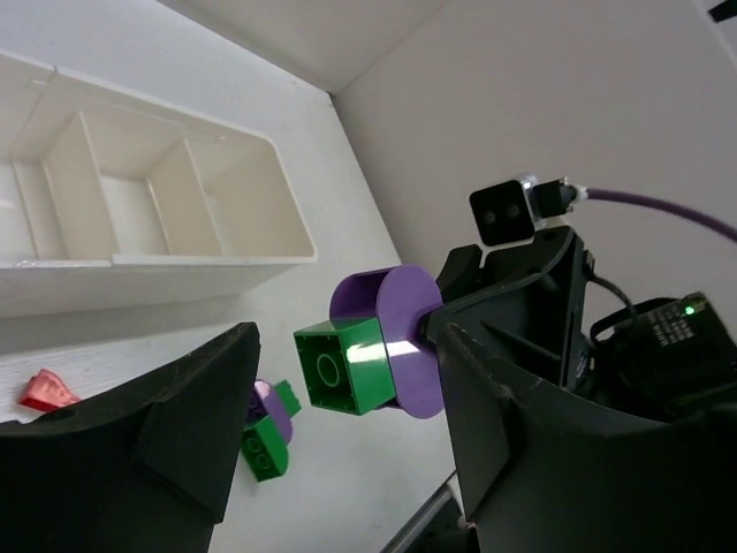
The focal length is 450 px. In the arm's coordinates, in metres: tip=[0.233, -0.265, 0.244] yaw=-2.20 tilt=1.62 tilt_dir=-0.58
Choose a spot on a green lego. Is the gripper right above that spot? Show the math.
Green lego: at (347, 371)
Where the gripper would land: (51, 493)
Gap right in the picture ≈ 0.016 m
Gap up in the picture ≈ -0.001 m
Picture right, in the arm's axes = (cos(yaw), sin(yaw)) = (cos(-2.20), sin(-2.20)) = (-0.589, -0.808)
Picture up, in the arm's axes = (-sin(yaw), cos(yaw)) = (0.808, -0.589)
Move = gap right * picture right + gap up * picture up = 0.016 * (-0.589, -0.808) + (-0.001) * (0.808, -0.589) = (-0.010, -0.012) m
Goal = tip + move = (0.233, -0.265) + (-0.010, -0.012) = (0.223, -0.277) m
Length of the move = sqrt((-0.010)^2 + (-0.012)^2) = 0.016 m
Lined up (within 0.02 m)? 0.016 < 0.02, so yes
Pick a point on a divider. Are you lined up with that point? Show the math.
Divider: at (70, 166)
Where the gripper would land: (51, 493)
Gap right in the picture ≈ -0.094 m, ignoring height (the point only appears right of the landing spot because of the viewpoint)
Gap up in the picture ≈ 0.192 m
Picture right, in the arm's axes = (cos(yaw), sin(yaw)) = (cos(-2.20), sin(-2.20)) = (-0.589, -0.808)
Picture up, in the arm's axes = (-sin(yaw), cos(yaw)) = (0.808, -0.589)
Move = gap right * picture right + gap up * picture up = -0.094 * (-0.589, -0.808) + 0.192 * (0.808, -0.589) = (0.211, -0.037) m
Goal = tip + move = (0.233, -0.265) + (0.211, -0.037) = (0.444, -0.302) m
Length of the move = sqrt(0.211^2 + (-0.037)^2) = 0.214 m
Lined up (within 0.02 m)? 0.214 >= 0.02, so no
